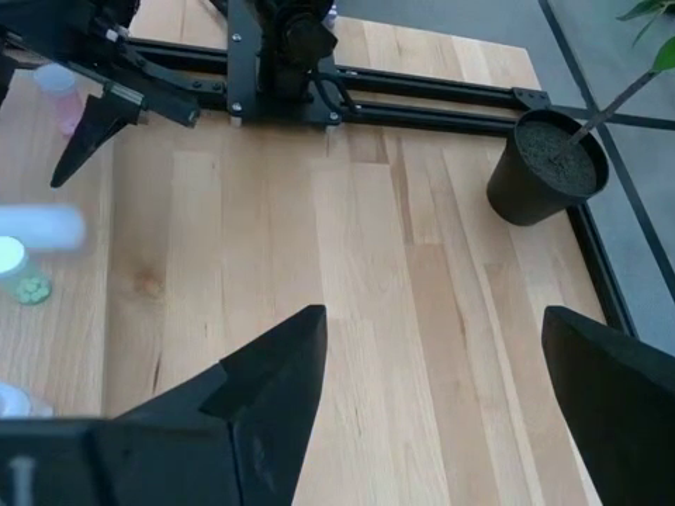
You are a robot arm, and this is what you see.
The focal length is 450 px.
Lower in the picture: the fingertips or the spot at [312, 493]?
the spot at [312, 493]
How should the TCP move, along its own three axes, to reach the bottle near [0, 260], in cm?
25.6 left; 4.6 down; 16.0 forward
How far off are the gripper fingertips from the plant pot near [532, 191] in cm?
42.5
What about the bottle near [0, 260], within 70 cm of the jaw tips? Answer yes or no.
yes
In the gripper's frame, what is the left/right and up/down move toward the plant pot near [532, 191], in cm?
14.2 right; 5.7 down
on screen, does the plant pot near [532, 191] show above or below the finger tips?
above
